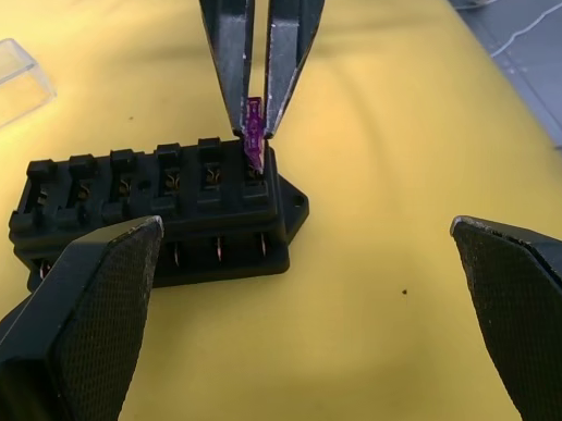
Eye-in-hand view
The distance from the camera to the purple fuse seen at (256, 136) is 0.127 m.
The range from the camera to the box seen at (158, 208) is 0.135 m.
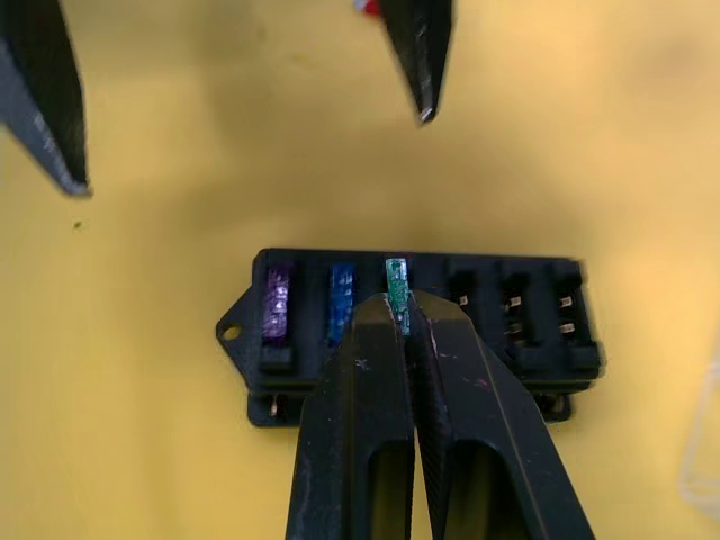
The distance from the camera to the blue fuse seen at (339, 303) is 0.115 m.
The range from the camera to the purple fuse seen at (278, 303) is 0.111 m.
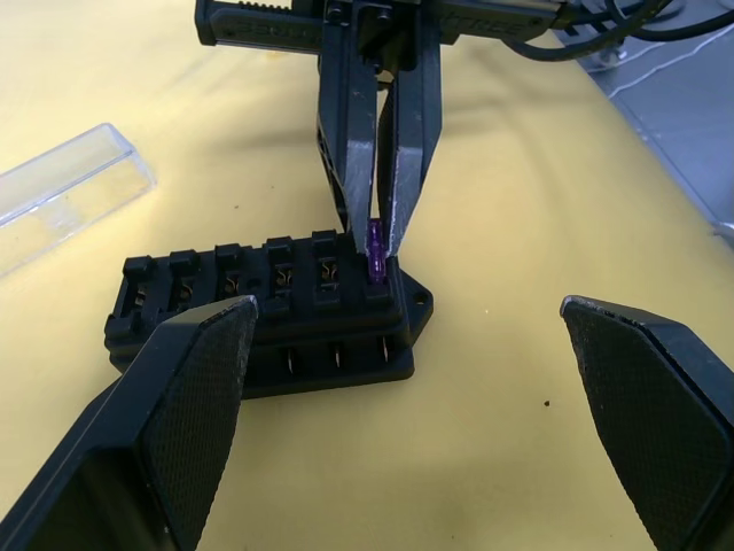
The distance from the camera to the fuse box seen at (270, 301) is 0.132 m.
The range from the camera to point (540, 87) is 0.234 m.
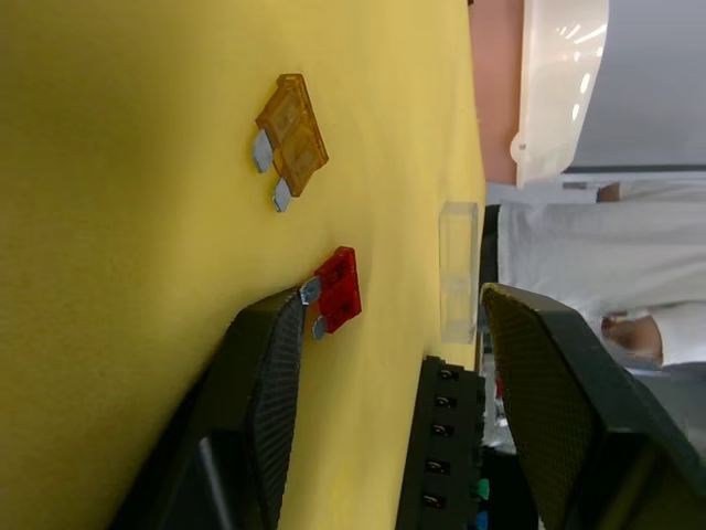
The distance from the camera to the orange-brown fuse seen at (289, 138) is 0.081 m.
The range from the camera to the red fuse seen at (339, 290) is 0.107 m.
